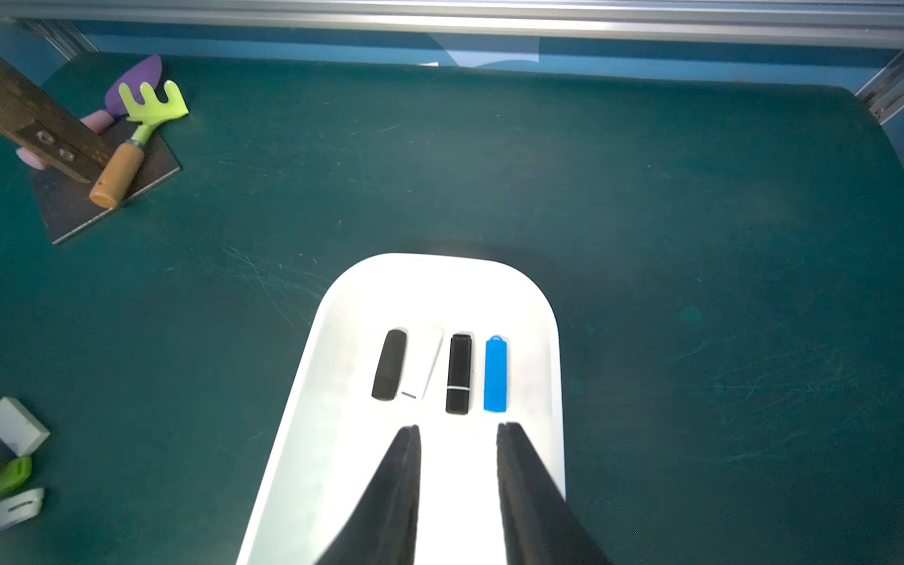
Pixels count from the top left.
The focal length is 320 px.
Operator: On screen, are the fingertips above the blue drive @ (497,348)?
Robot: no
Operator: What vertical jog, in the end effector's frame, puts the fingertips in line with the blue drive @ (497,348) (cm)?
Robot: down: 8.5cm
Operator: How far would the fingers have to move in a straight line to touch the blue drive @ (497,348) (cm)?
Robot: approx. 17.7cm
